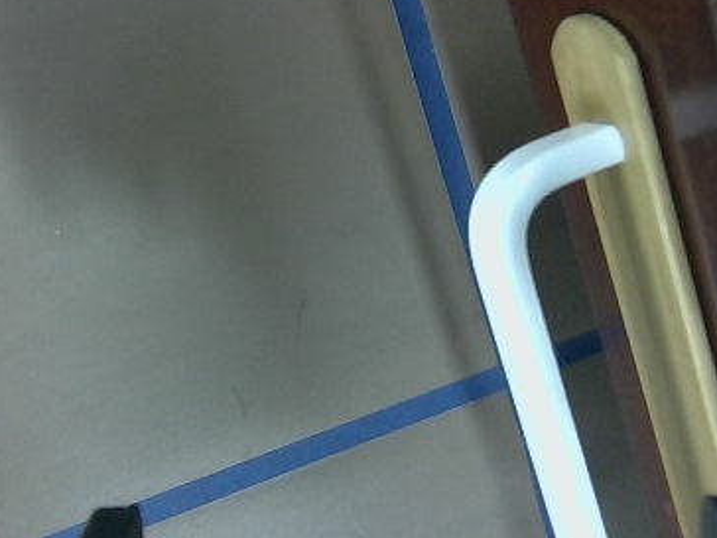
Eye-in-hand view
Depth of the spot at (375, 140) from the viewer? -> 12.7 in
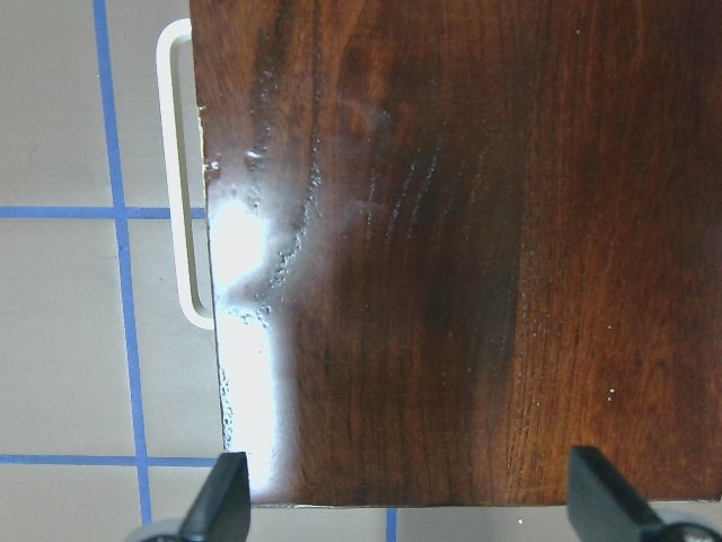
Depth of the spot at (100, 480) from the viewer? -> 20.1 in
